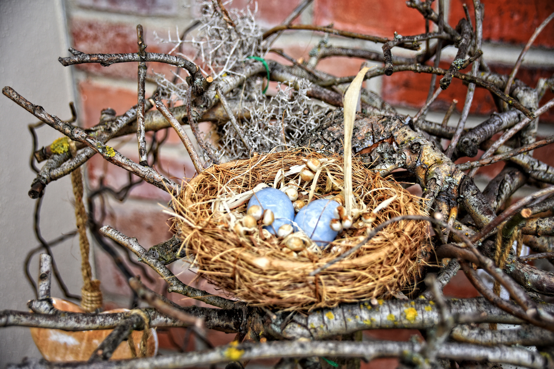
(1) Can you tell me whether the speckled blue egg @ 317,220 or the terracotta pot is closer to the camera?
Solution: the speckled blue egg
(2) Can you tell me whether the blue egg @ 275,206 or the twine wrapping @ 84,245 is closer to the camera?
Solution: the blue egg
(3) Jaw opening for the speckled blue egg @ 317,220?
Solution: about 1.1 inches
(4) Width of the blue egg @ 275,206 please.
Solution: about 1.1 inches
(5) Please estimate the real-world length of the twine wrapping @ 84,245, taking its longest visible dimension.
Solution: about 6.2 inches
